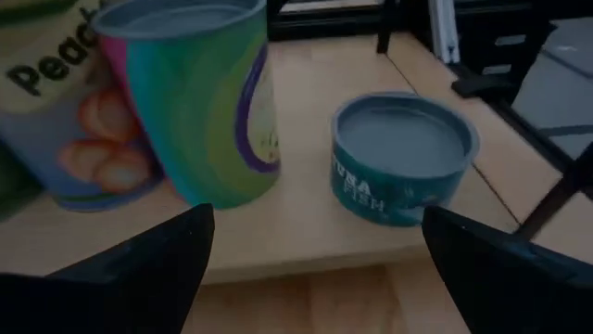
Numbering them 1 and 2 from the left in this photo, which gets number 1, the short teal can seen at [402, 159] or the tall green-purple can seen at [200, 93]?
the tall green-purple can
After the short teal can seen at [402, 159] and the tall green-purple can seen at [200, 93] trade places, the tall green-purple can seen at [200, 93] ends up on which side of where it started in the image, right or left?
right
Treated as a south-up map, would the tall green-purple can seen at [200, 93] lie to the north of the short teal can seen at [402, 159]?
no
